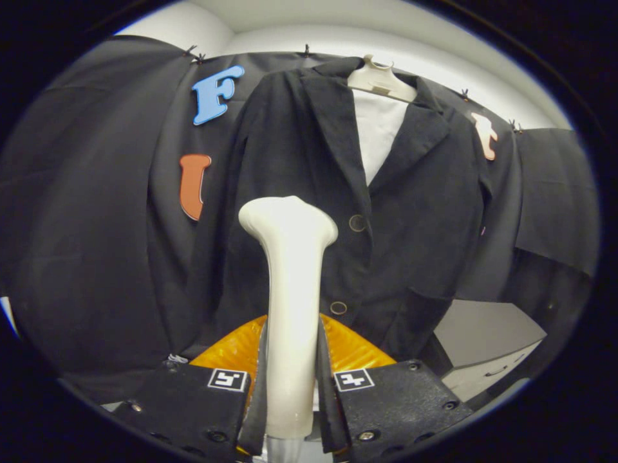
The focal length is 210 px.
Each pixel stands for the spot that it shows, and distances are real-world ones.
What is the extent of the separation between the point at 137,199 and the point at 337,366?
3.075ft

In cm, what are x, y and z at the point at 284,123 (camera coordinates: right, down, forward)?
(-3.2, -17.3, 25.1)

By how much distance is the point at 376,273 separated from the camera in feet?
0.84

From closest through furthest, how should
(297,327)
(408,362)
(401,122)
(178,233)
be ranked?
(408,362) < (297,327) < (401,122) < (178,233)

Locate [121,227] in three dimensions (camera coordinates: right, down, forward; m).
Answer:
(-0.757, -0.021, 0.582)

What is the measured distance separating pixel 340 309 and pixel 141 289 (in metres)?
0.96

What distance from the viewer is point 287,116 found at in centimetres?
25.0

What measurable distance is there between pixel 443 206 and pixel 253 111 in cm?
32.2

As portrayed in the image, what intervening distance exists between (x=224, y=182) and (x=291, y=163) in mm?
104

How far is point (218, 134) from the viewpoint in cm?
69.0

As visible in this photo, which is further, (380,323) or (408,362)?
(380,323)

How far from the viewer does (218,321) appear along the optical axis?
0.929 feet

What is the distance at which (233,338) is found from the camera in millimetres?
98

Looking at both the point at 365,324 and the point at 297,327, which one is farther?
the point at 365,324

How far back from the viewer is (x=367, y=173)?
9.82 inches

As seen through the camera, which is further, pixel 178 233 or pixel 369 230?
pixel 178 233

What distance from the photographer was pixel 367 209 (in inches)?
9.47

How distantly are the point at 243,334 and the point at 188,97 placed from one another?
113.7 cm

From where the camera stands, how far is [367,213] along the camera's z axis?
0.793 feet

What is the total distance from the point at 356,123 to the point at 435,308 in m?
0.34

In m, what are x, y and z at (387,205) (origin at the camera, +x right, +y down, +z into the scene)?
(0.100, -0.038, 0.250)

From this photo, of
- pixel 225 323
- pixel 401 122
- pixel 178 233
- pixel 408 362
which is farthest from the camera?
pixel 178 233

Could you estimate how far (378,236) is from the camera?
25.4 cm
